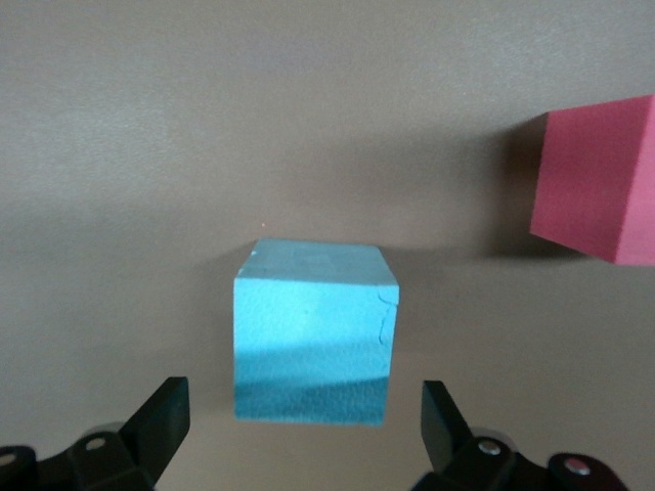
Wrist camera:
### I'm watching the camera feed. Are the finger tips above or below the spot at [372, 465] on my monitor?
Above.

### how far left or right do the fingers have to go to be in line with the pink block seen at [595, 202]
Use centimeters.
11.6 right

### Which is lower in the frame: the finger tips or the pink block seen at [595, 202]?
The finger tips.

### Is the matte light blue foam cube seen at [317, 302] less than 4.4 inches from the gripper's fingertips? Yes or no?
Yes.

